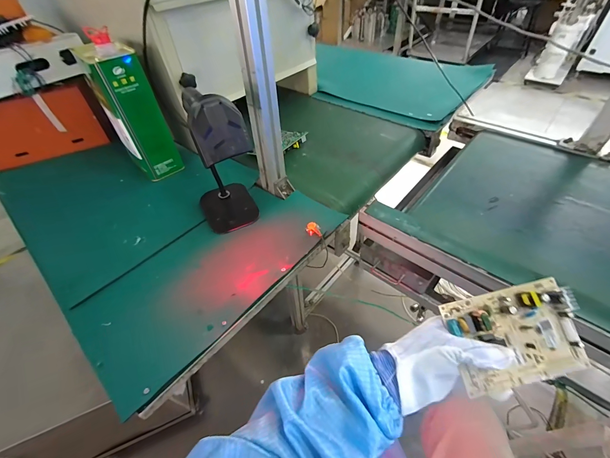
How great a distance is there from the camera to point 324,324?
119.5 cm

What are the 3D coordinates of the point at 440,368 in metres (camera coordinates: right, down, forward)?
(0.138, 0.142, 0.294)

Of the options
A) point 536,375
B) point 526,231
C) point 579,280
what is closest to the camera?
point 536,375

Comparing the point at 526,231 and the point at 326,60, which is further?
the point at 326,60

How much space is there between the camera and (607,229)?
483 millimetres

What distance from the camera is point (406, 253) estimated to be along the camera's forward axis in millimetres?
527

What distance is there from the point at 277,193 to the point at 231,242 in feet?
0.47

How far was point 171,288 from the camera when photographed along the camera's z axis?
519mm

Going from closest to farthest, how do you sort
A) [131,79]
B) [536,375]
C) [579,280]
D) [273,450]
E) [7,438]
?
[273,450] → [536,375] → [579,280] → [131,79] → [7,438]

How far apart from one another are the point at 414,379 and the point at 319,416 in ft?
0.34

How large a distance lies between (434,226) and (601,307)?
23.6 cm

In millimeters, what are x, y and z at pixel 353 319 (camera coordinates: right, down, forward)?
(194, 367, 1164)

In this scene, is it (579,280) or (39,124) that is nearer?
(579,280)

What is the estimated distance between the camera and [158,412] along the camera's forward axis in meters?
0.93

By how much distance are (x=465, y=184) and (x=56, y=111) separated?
100.3 centimetres

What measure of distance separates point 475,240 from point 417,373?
284mm

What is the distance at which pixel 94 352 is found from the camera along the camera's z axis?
404 mm

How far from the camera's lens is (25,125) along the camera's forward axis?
73.6cm

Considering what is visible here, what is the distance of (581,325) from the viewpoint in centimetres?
38.8

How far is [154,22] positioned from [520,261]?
775mm

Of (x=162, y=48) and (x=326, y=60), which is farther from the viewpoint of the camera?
(x=326, y=60)

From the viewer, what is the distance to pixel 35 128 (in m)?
0.75

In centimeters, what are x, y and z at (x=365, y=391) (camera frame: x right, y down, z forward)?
(5.9, 15.9, 28.0)
